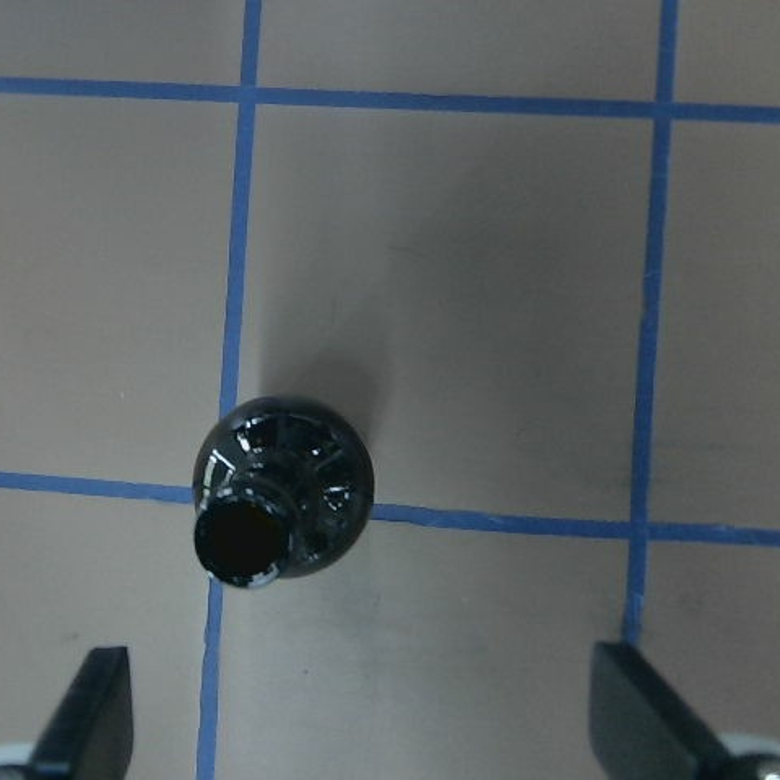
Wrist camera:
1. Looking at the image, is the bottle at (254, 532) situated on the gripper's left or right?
left
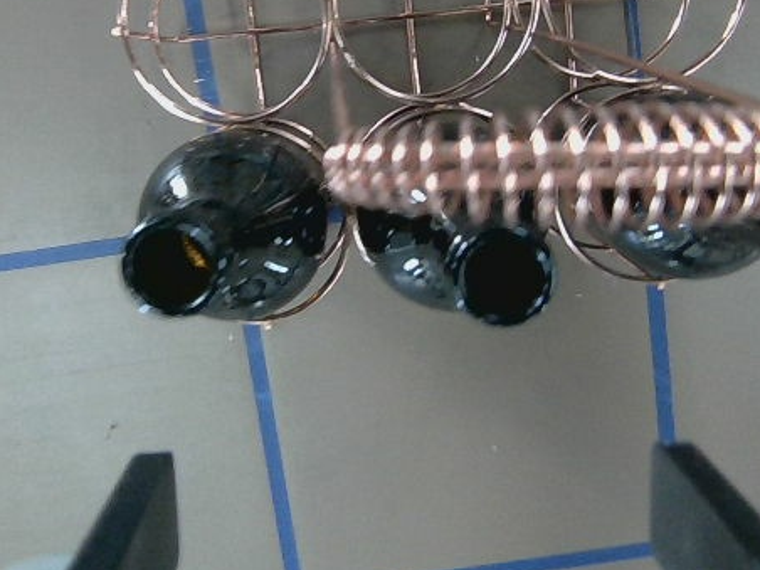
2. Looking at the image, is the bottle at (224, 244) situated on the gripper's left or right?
left
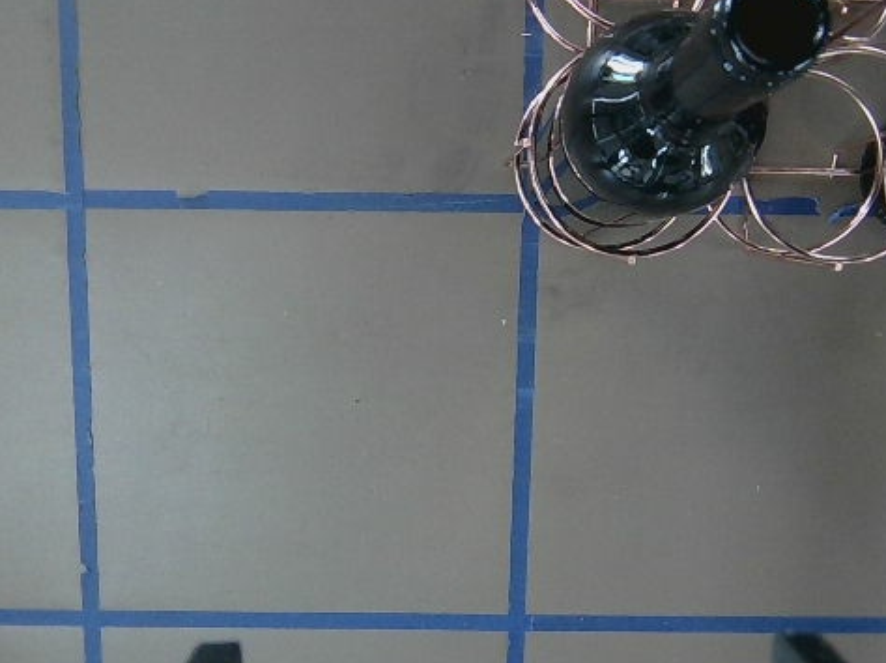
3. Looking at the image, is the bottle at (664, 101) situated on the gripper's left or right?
right
